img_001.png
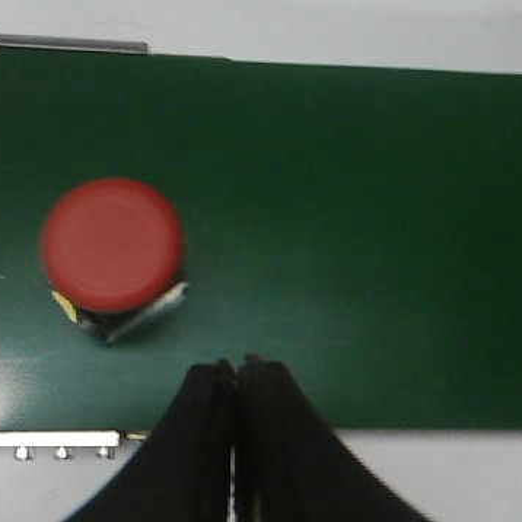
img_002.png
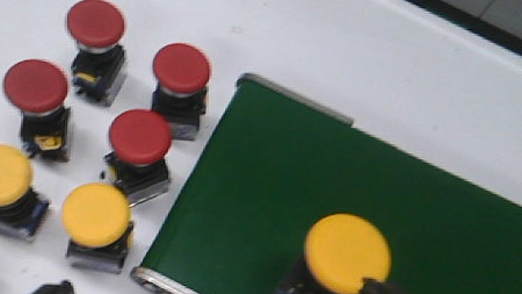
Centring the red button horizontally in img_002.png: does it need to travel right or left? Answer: right
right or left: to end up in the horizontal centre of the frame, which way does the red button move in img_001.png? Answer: right
